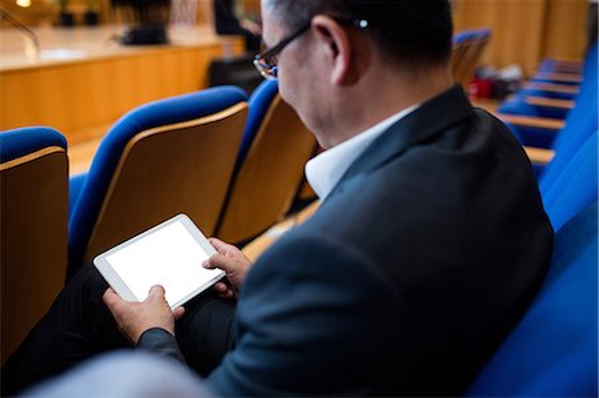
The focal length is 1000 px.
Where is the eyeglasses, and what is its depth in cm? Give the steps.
Location: (272, 53)
Endpoints: (254, 65), (366, 20)
Size in the image = √((366 − 254)² + (65 − 20)²) = 121 px
True size ≈ 16.1 cm
Distance from the camera = focal length × true size / size in the image = 1000 × 16.1 / 121 = 133.1 cm
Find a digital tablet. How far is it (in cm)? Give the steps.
Location: (161, 262)
Endpoints: (99, 270), (214, 252)
Size in the image = √((214 − 99)² + (270 − 252)²) = 116 px
True size ≈ 17.2 cm
Distance from the camera = focal length × true size / size in the image = 1000 × 17.2 / 116 = 148.3 cm
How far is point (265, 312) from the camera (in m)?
1.074
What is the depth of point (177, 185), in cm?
185.0
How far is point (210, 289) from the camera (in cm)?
151.8
